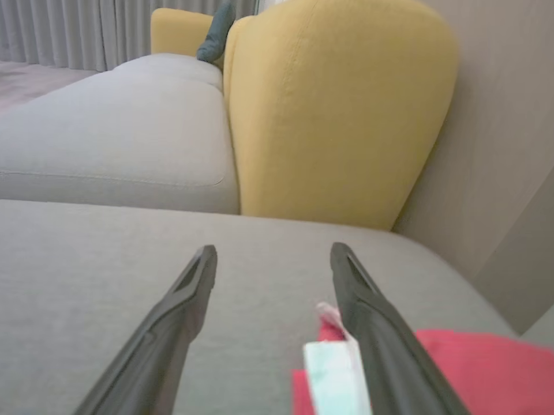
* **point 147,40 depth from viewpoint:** 306 centimetres.
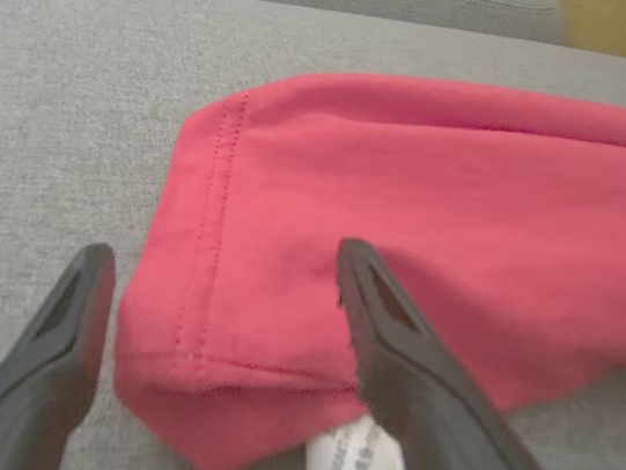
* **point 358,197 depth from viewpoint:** 15 centimetres.
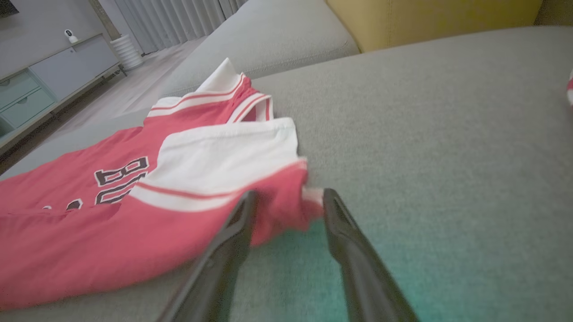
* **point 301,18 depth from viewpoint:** 67 centimetres.
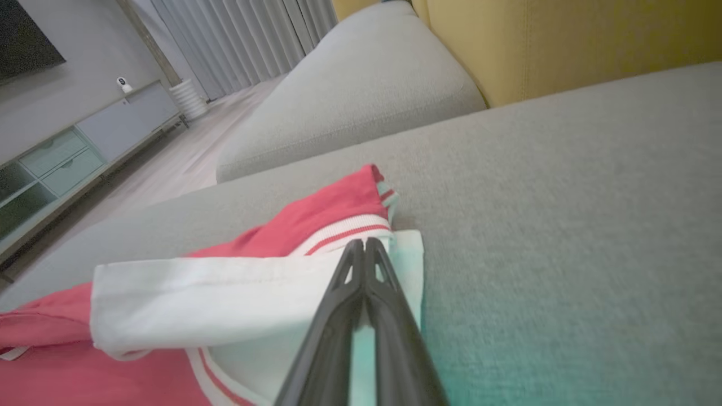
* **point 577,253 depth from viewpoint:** 13 centimetres.
